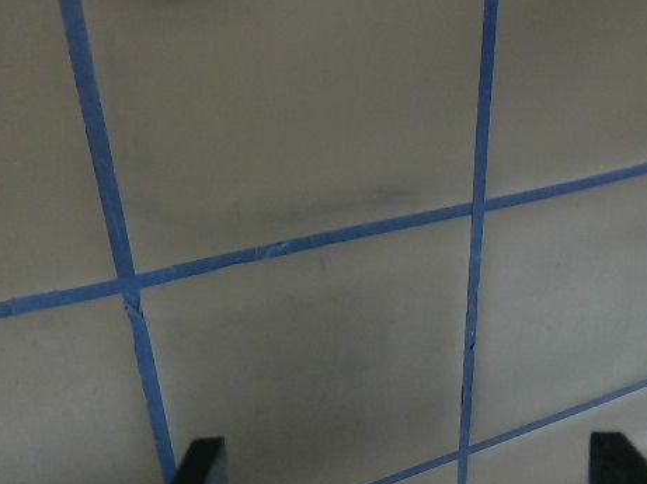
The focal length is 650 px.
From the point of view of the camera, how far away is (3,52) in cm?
31.4

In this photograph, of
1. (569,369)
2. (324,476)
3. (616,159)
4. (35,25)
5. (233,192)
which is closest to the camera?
(35,25)

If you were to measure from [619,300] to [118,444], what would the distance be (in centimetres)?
41.8

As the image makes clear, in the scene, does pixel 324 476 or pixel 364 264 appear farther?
pixel 324 476

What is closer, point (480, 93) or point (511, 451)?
point (480, 93)

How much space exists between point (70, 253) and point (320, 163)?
15.1cm

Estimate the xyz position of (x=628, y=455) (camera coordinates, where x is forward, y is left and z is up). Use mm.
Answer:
(131, -62, -43)

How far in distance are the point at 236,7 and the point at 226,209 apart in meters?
0.12

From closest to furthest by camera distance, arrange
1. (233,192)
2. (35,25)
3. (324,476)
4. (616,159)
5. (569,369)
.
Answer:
(35,25), (233,192), (616,159), (324,476), (569,369)

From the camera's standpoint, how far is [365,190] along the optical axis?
1.374ft

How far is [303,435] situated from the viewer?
49.1cm

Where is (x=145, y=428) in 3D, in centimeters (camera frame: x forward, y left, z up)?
(43.7, 11.6, -12.2)

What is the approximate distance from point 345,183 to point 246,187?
6.4 centimetres

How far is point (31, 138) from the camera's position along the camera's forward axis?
335mm

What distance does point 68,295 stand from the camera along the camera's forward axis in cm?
37.8

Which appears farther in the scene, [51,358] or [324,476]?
[324,476]

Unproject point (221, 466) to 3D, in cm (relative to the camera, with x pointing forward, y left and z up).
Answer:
(14.5, 2.2, -4.9)

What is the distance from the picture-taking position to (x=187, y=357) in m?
0.42

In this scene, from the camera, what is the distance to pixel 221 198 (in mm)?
386

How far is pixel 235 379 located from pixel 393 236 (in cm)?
14.4

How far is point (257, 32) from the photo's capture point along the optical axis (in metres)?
0.35

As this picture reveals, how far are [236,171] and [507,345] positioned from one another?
28.0cm

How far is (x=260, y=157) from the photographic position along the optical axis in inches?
15.10
